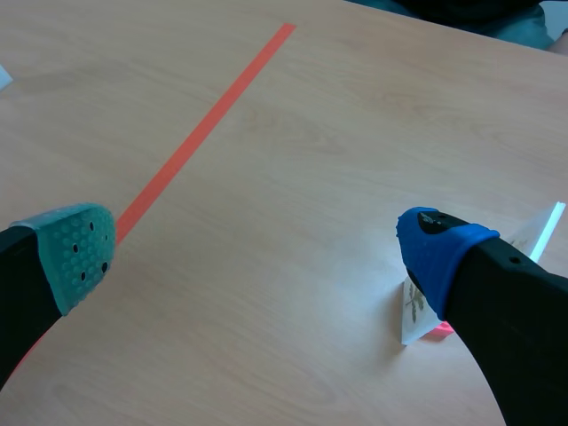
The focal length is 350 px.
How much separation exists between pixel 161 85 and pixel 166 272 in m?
0.264

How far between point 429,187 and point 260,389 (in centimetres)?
26.1

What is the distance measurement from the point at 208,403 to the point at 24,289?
23.0 cm

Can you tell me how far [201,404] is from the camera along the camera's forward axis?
0.272 m

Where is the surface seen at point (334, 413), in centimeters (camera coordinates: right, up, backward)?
(3.5, -15.8, -26.9)

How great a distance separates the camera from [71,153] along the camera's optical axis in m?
0.400

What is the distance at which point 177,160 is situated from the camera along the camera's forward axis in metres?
0.394

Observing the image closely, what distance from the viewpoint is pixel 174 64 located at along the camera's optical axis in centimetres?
47.9

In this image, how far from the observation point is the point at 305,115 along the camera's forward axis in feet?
1.405

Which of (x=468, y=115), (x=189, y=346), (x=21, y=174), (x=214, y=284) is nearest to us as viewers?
(x=189, y=346)

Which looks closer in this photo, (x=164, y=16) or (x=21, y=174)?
(x=21, y=174)

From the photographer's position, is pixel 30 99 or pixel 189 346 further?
pixel 30 99

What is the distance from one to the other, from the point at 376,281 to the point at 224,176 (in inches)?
7.66

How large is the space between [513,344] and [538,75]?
20.81 inches

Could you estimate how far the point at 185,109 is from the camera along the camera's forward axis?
0.435 m

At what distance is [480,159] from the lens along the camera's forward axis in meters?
0.393

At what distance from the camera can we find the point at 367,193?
14.58 inches

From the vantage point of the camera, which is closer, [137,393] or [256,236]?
[137,393]

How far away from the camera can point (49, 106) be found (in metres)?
0.440

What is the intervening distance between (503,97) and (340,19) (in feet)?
0.859

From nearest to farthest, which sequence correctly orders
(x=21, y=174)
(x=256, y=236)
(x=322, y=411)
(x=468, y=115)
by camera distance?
(x=322, y=411) < (x=256, y=236) < (x=21, y=174) < (x=468, y=115)

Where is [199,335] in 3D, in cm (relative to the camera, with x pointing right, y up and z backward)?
(-7.8, -10.8, -29.8)

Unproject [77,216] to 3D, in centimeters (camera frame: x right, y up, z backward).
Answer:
(-6.0, -0.1, -9.7)
